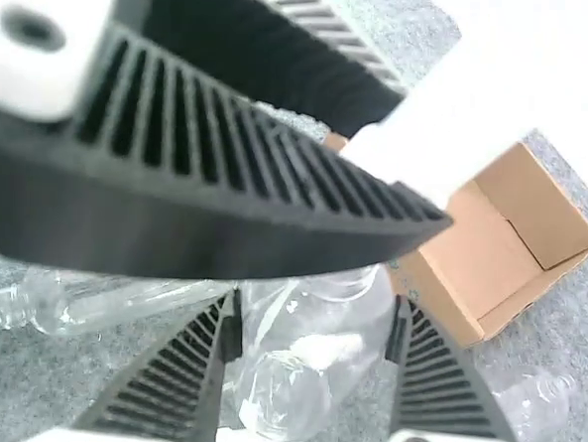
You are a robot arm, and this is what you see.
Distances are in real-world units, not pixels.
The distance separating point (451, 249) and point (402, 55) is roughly 209 millimeters.
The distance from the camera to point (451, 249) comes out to 343 millimeters.
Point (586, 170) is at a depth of 444 millimeters.
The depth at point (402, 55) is 439 millimeters.
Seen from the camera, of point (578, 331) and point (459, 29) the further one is point (459, 29).
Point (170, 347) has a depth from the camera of 101 millimeters.
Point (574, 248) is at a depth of 338 millimeters.
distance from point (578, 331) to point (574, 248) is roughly 62 millimeters
